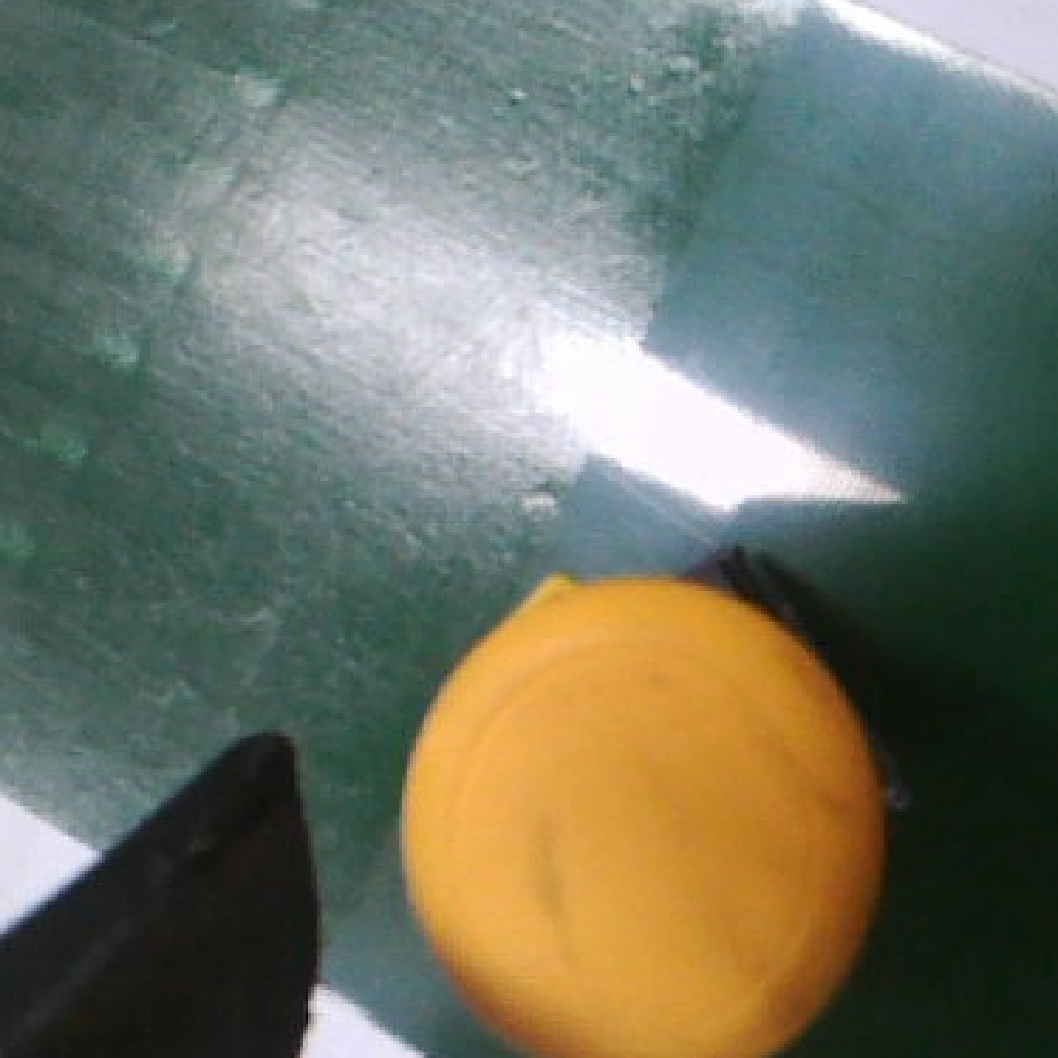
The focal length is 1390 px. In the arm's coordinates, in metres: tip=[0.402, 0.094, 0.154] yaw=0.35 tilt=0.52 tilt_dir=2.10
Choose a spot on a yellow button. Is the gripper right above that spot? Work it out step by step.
Yellow button: at (646, 793)
Going straight down, the gripper lands at: (719, 830)
Offset right in the picture ≈ -0.005 m
Offset up in the picture ≈ 0.003 m
Picture right, in the arm's axes = (cos(yaw), sin(yaw)) = (cos(0.35), sin(0.35)) = (0.939, 0.343)
Picture up, in the arm's axes = (-sin(yaw), cos(yaw)) = (-0.343, 0.939)
Move = offset right · picture right + offset up · picture up = -0.005 · (0.939, 0.343) + 0.003 · (-0.343, 0.939) = (-0.006, 0.001) m
New position = tip + move = (0.402, 0.094) + (-0.006, 0.001) = (0.396, 0.095) m
Length of the move = √((-0.006)² + 0.001²) = 0.006 m
Lined up (within 0.02 m)? 0.006 < 0.02, so yes
